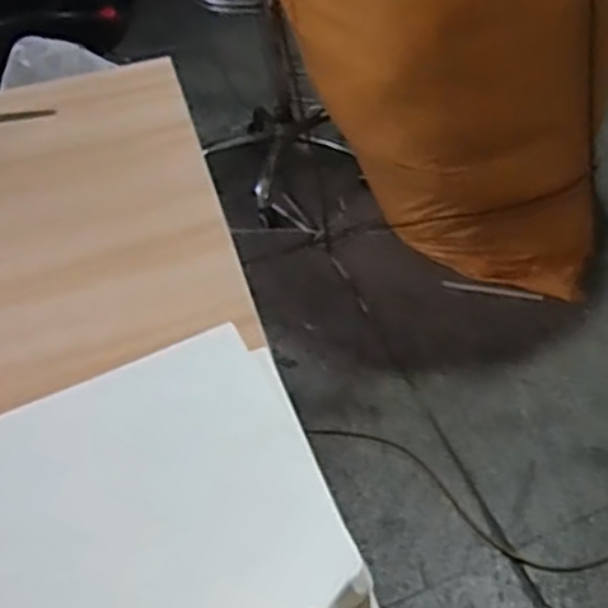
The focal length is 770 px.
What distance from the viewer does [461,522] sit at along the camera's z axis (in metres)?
1.43

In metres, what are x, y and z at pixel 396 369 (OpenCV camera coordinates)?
(0.219, 0.153, 1.796)

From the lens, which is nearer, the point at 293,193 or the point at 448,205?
the point at 448,205

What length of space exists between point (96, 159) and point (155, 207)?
0.526 ft

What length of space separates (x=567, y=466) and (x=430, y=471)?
273mm

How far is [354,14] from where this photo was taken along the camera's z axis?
160.6 centimetres

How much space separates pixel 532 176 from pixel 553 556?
34.31 inches

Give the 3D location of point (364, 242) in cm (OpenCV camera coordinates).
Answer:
(16.9, -17.0, 209.6)

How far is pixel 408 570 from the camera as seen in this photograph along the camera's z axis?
1.39 metres

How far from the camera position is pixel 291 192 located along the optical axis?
88.48 inches

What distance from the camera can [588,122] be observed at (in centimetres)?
172.8

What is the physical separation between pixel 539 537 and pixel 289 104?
59.36 inches

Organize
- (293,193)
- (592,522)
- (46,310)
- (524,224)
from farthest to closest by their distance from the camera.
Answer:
(293,193)
(524,224)
(592,522)
(46,310)

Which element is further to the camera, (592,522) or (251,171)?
(251,171)

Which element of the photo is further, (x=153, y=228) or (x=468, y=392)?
(x=468, y=392)

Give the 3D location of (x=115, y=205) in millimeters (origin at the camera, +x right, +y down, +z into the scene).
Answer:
(-217, -117, 932)

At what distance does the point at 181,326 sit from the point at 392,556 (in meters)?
0.84

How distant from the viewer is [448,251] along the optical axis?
190.2cm

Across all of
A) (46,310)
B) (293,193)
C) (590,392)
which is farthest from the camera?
(293,193)

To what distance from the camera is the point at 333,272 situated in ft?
6.79

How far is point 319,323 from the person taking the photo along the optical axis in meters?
1.96

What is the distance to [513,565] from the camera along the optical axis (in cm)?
134.6

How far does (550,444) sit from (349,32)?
987mm
